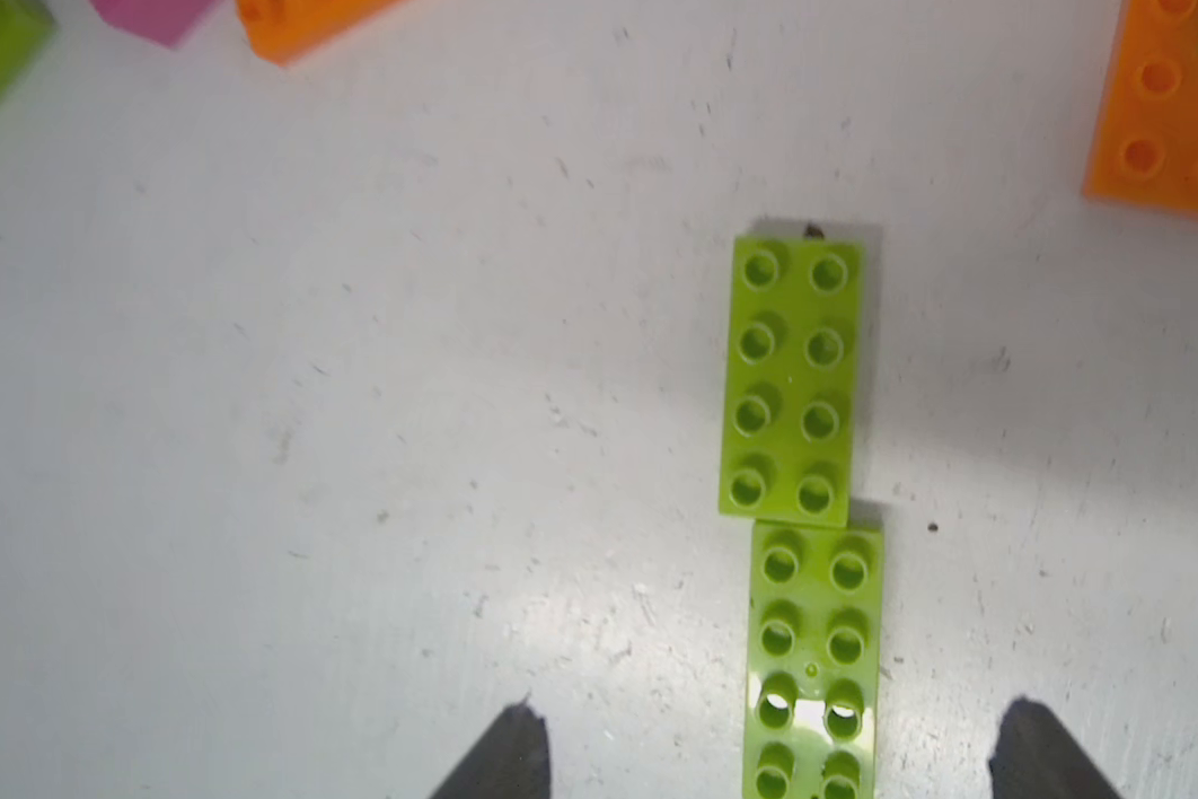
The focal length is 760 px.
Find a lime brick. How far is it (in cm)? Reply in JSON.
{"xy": [813, 568], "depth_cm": 17.7}
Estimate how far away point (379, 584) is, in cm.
20.1
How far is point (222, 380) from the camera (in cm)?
20.8
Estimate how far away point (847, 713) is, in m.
0.18
